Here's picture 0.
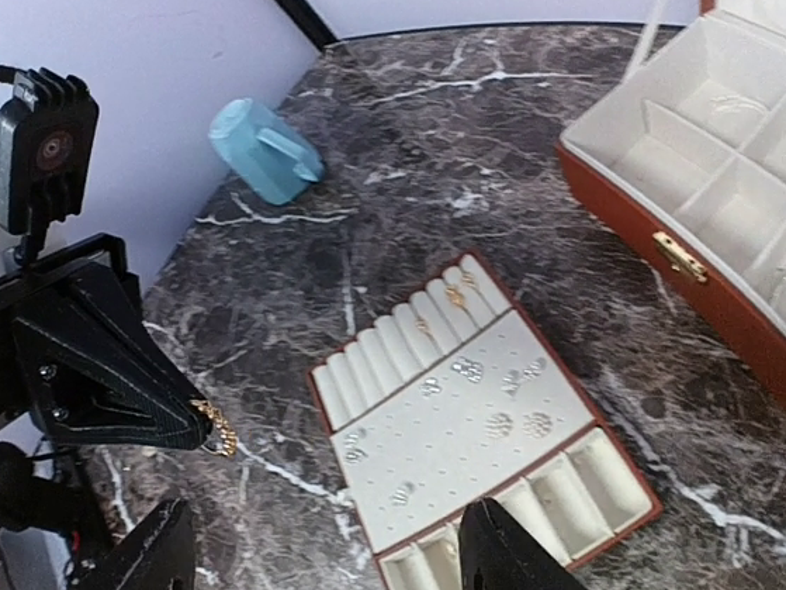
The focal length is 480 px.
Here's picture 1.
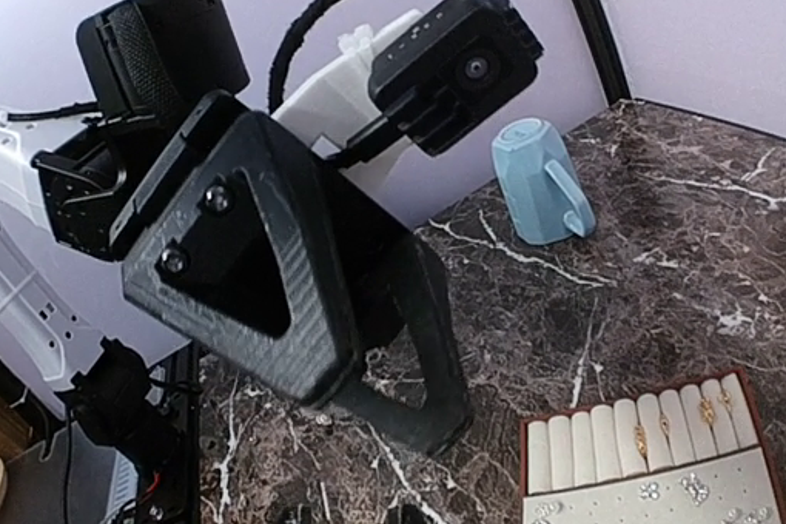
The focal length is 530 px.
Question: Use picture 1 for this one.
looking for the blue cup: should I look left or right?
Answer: right

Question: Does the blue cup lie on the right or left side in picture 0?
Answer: left

